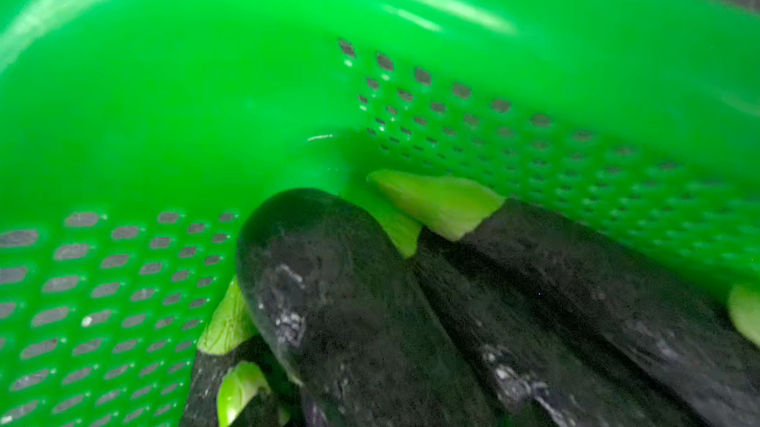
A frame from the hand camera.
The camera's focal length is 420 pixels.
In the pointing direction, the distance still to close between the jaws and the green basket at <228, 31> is 0.5 inches.
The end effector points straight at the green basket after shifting 1.2 inches to the left and 3.0 inches up.
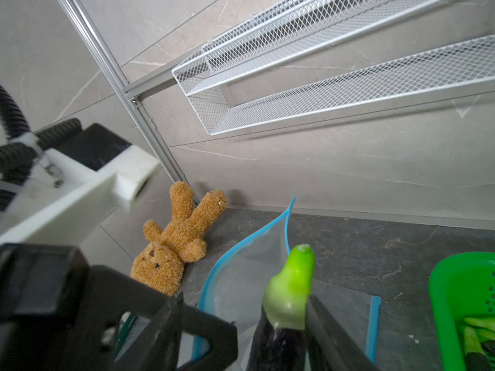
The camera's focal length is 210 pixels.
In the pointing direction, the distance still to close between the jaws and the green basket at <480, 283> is 5.0 inches.
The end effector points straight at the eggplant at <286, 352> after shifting 0.7 inches to the right and 0.4 inches down.
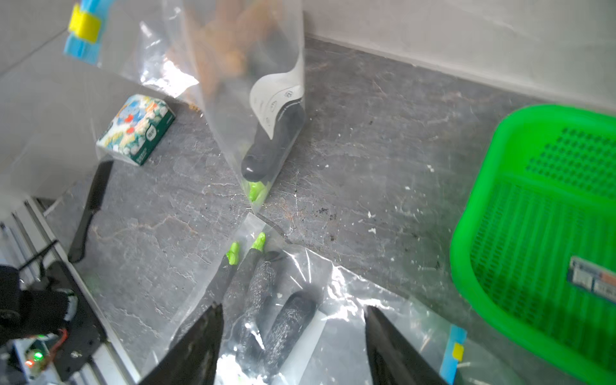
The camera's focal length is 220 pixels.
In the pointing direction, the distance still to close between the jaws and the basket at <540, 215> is 7.5 inches.
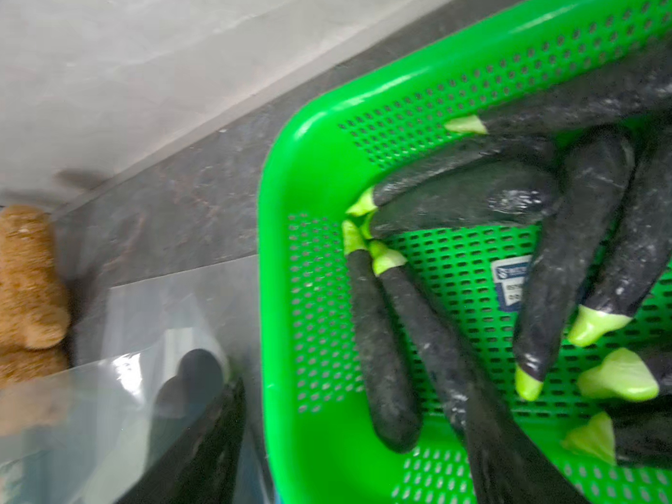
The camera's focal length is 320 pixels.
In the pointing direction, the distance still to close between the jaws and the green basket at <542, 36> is 5.3 inches.
